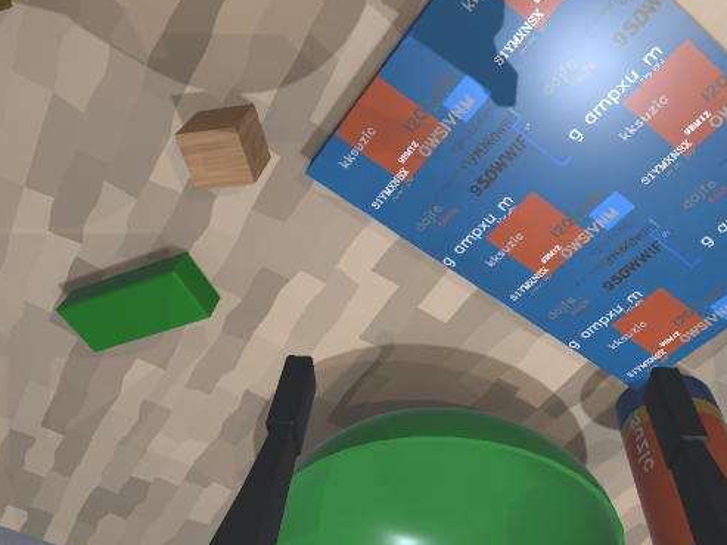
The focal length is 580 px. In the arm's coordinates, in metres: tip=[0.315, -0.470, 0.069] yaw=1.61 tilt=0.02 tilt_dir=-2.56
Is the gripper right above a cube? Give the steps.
Cube: pixel (224, 148)
Spot straight below the gripper: (469, 166)
Error right in the image ≈ -0.090 m
Error up in the image ≈ 0.011 m
Image right, in the arm's axes = (cos(yaw), sin(yaw)) = (cos(1.61), sin(1.61)) = (-0.039, 0.999)
Image up, in the arm's axes = (-sin(yaw), cos(yaw)) = (-0.999, -0.039)
Move = error right × image right + error up × image up = -0.090 × (-0.039, 0.999) + 0.011 × (-0.999, -0.039) = (-0.007, -0.090) m
Goal = tip + move = (0.315, -0.470) + (-0.007, -0.090) = (0.308, -0.560) m
Length of the move = √((-0.007)² + (-0.090)²) = 0.090 m
Lined up (within 0.02 m)? 0.090 ≥ 0.02, so no
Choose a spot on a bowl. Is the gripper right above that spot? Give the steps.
Bowl: pixel (446, 504)
Spot straight below the gripper: (469, 166)
Error right in the image ≈ -0.003 m
Error up in the image ≈ -0.236 m
Image right, in the arm's axes = (cos(yaw), sin(yaw)) = (cos(1.61), sin(1.61)) = (-0.039, 0.999)
Image up, in the arm's axes = (-sin(yaw), cos(yaw)) = (-0.999, -0.039)
Move = error right × image right + error up × image up = -0.003 × (-0.039, 0.999) + (-0.236) × (-0.999, -0.039) = (0.236, 0.006) m
Goal = tip + move = (0.315, -0.470) + (0.236, 0.006) = (0.551, -0.464) m
Length of the move = √(0.236² + 0.006²) = 0.236 m
Lined up (within 0.02 m)? 0.236 ≥ 0.02, so no
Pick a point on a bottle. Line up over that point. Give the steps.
Bottle: pixel (662, 488)
Spot straight below the gripper: (469, 166)
Error right in the image ≈ 0.089 m
Error up in the image ≈ -0.132 m
Image right, in the arm's axes = (cos(yaw), sin(yaw)) = (cos(1.61), sin(1.61)) = (-0.039, 0.999)
Image up, in the arm's axes = (-sin(yaw), cos(yaw)) = (-0.999, -0.039)
Move = error right × image right + error up × image up = 0.089 × (-0.039, 0.999) + (-0.132) × (-0.999, -0.039) = (0.128, 0.094) m
Goal = tip + move = (0.315, -0.470) + (0.128, 0.094) = (0.443, -0.376) m
Length of the move = √(0.128² + 0.094²) = 0.159 m
Already lined up (within 0.02 m)? 0.159 ≥ 0.02, so no
